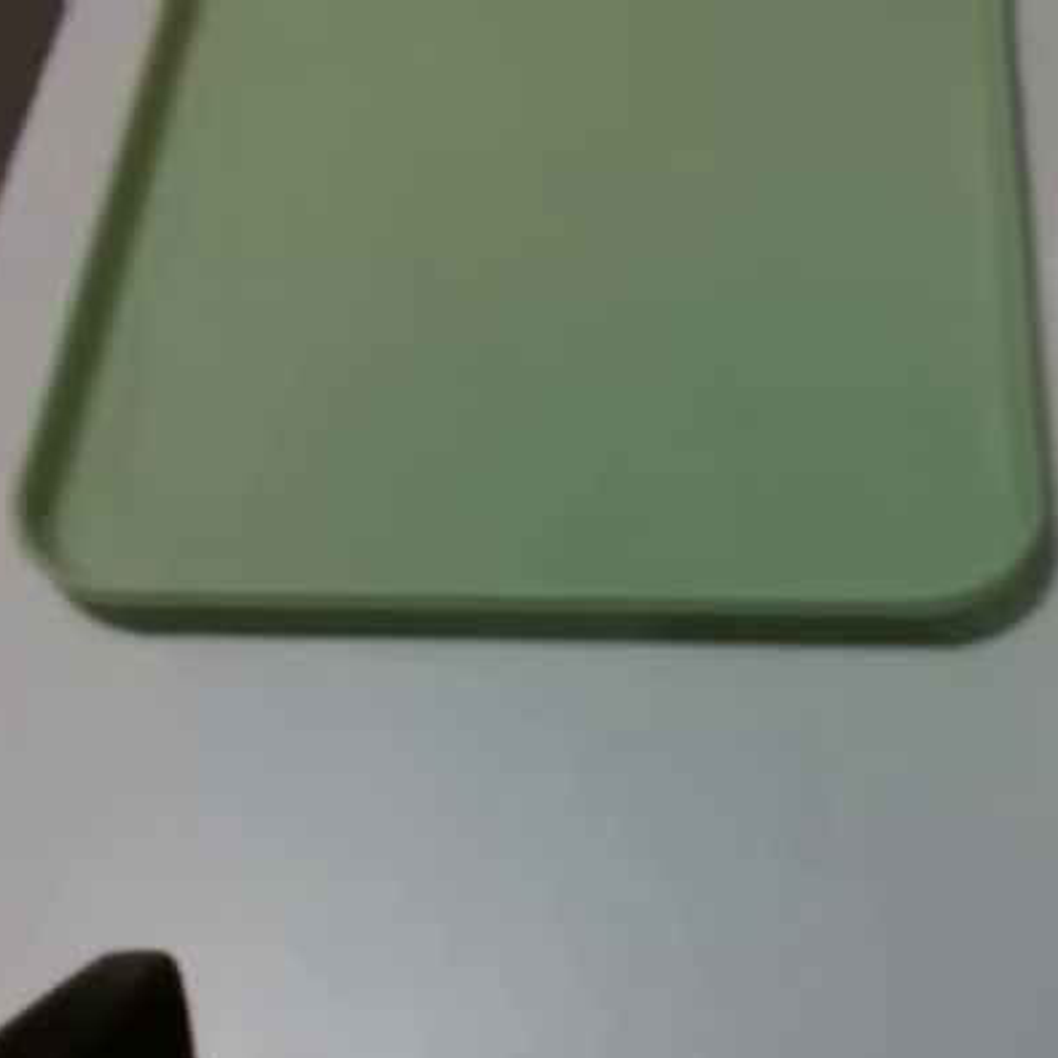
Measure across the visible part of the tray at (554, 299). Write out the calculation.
True size ≈ 25.4 cm
Edge pixels: (71, 320), (1035, 320)
Size in the image = 1035 - 71 = 964 px
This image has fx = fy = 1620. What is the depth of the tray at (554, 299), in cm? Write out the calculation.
Depth = focal length · true size / size in the image = 1620 · 25.4 / 964 = 42.7 cm
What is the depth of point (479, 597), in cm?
38.4
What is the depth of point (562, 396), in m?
0.422
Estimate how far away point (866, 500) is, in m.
0.402
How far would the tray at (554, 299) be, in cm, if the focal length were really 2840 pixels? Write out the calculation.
Depth = focal length · true size / size in the image = 2840 · 25.4 / 964 = 74.8 cm
